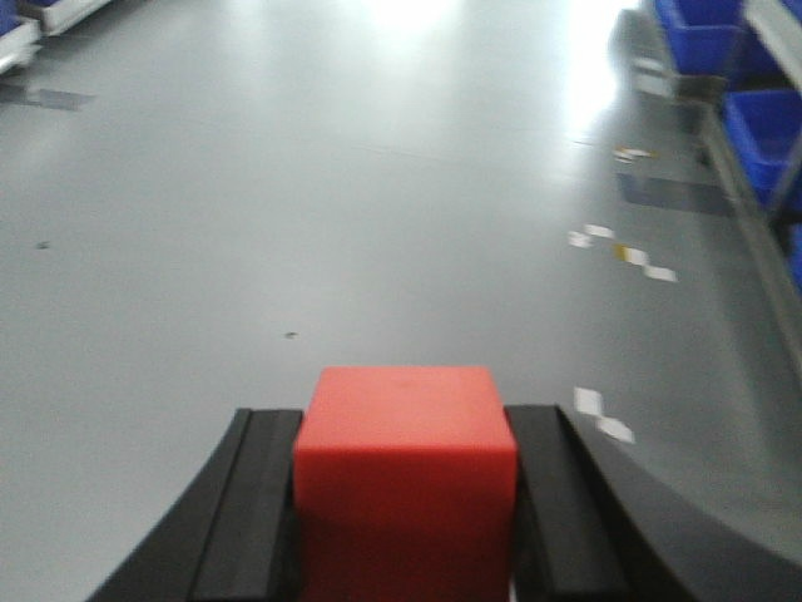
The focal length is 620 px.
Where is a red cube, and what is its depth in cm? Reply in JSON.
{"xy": [407, 450], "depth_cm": 9.9}
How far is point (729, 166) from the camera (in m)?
1.965
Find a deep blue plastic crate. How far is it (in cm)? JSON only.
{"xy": [761, 119], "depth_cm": 200.5}
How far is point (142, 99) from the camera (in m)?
2.337
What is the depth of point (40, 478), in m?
1.179
